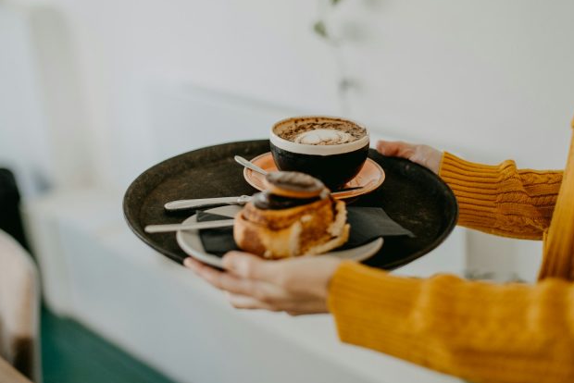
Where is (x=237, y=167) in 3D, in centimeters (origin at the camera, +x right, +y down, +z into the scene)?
(-8, -4, 89)

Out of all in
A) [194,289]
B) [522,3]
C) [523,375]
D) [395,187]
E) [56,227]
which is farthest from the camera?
[56,227]

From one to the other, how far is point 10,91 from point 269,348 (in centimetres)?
156

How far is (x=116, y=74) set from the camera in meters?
2.12

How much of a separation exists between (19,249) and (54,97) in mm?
1289

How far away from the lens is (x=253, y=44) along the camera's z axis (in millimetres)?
1666

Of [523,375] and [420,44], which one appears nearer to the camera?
[523,375]

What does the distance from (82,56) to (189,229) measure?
1775 mm

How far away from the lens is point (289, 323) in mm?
1630

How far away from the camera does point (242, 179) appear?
854mm

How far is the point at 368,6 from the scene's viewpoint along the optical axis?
1.40 m

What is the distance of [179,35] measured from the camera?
1838 millimetres

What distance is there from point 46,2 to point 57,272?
1.06m

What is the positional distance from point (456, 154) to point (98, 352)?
155 centimetres

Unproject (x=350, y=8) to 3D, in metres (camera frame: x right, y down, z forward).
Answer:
(0.16, -0.45, 1.43)

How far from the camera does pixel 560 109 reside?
118cm

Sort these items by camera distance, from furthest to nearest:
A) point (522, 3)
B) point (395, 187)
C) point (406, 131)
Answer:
1. point (406, 131)
2. point (522, 3)
3. point (395, 187)

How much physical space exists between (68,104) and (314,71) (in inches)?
48.2

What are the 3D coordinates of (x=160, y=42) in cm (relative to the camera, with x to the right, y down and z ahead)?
(-42, -49, 190)

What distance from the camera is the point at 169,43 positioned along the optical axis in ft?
6.15

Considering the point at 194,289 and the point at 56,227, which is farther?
the point at 56,227

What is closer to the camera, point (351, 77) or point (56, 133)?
point (351, 77)

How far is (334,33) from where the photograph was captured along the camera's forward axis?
148 centimetres
